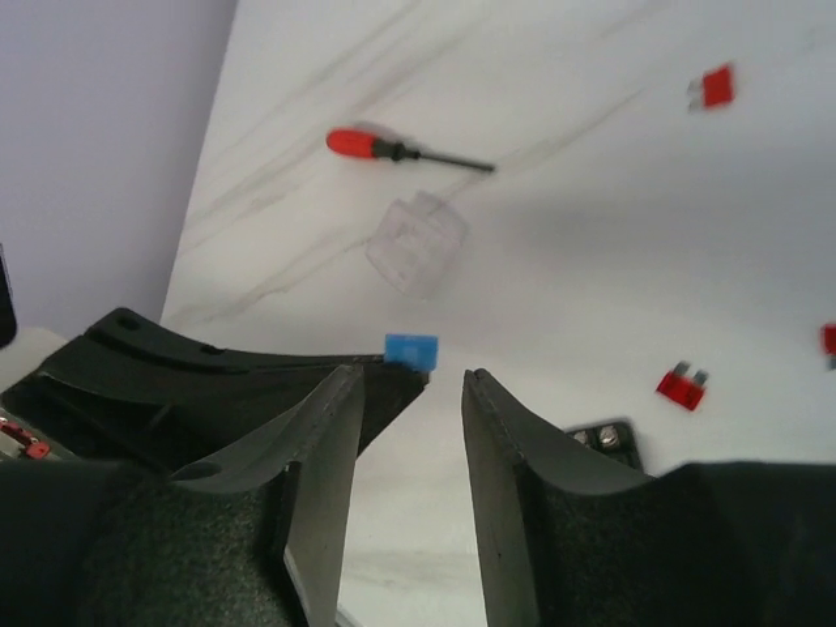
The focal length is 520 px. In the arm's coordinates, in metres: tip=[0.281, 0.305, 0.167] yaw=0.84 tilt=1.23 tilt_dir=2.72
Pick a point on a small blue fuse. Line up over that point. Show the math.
Small blue fuse: at (416, 352)
Where the gripper would land: (611, 403)
Error right in the picture ≈ -0.018 m
Error up in the picture ≈ 0.013 m
Picture right, in the arm's axes = (cos(yaw), sin(yaw)) = (cos(0.84), sin(0.84)) = (0.667, 0.745)
Picture up, in the arm's axes = (-sin(yaw), cos(yaw)) = (-0.745, 0.667)
Move = error right · picture right + error up · picture up = -0.018 · (0.667, 0.745) + 0.013 · (-0.745, 0.667) = (-0.022, -0.005) m
New position = tip + move = (0.281, 0.305) + (-0.022, -0.005) = (0.259, 0.300) m
Length of the move = √((-0.022)² + (-0.005)²) = 0.023 m
Lined up before moving (within 0.02 m)? 0.023 ≥ 0.02, so no
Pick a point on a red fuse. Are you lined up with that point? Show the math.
Red fuse: at (686, 391)
Where the gripper would land: (611, 403)
Error right in the picture ≈ 0.037 m
Error up in the picture ≈ 0.004 m
Picture right, in the arm's axes = (cos(yaw), sin(yaw)) = (cos(0.84), sin(0.84)) = (0.667, 0.745)
Picture up, in the arm's axes = (-sin(yaw), cos(yaw)) = (-0.745, 0.667)
Move = error right · picture right + error up · picture up = 0.037 · (0.667, 0.745) + 0.004 · (-0.745, 0.667) = (0.022, 0.030) m
New position = tip + move = (0.281, 0.305) + (0.022, 0.030) = (0.303, 0.335) m
Length of the move = √(0.022² + 0.030²) = 0.037 m
Lined up (within 0.02 m)? 0.037 ≥ 0.02, so no
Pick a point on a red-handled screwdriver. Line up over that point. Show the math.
Red-handled screwdriver: at (349, 143)
Where the gripper would land: (611, 403)
Error right in the picture ≈ -0.182 m
Error up in the picture ≈ 0.214 m
Picture right, in the arm's axes = (cos(yaw), sin(yaw)) = (cos(0.84), sin(0.84)) = (0.667, 0.745)
Picture up, in the arm's axes = (-sin(yaw), cos(yaw)) = (-0.745, 0.667)
Move = error right · picture right + error up · picture up = -0.182 · (0.667, 0.745) + 0.214 · (-0.745, 0.667) = (-0.281, 0.007) m
New position = tip + move = (0.281, 0.305) + (-0.281, 0.007) = (0.000, 0.312) m
Length of the move = √((-0.281)² + 0.007²) = 0.281 m
Lined up before moving (within 0.02 m)? 0.281 ≥ 0.02, so no
